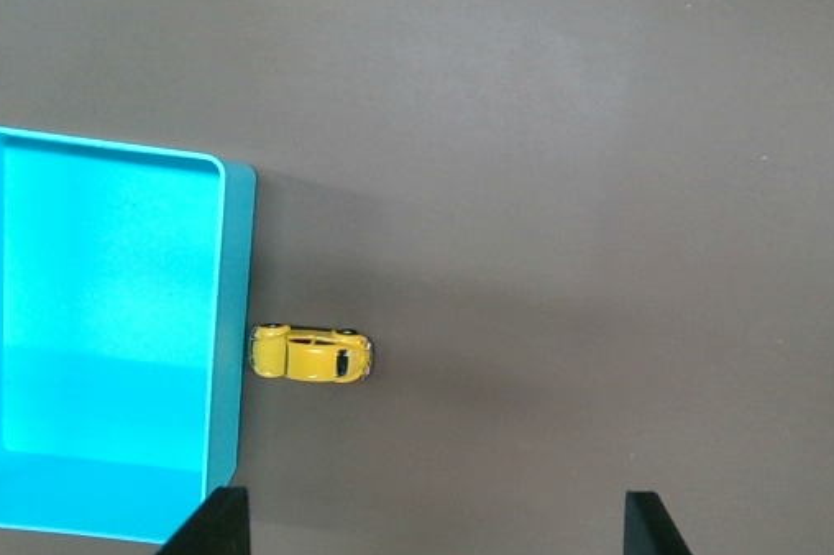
How far must I translate sideways so my jaws align with the yellow beetle car at 283,350, in inches? A rough figure will do. -> Lining my fingers up with the yellow beetle car at 283,350 takes a sideways move of 7in to the left.
Measured only along the gripper's pointing direction, how far away from the fingertips is the yellow beetle car at 283,350, in inches? A rough figure will do. -> Along the gripper's pointing direction, the yellow beetle car at 283,350 lies ahead of the fingertips by 16in.
